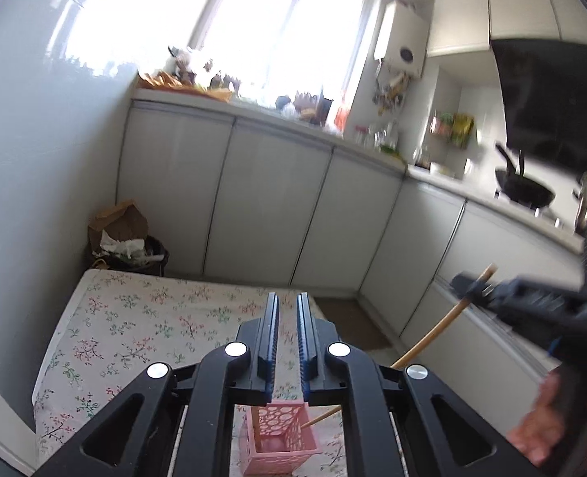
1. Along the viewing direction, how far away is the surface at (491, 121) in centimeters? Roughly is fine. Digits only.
106
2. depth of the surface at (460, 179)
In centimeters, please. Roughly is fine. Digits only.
130
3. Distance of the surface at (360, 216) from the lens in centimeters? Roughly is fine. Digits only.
112
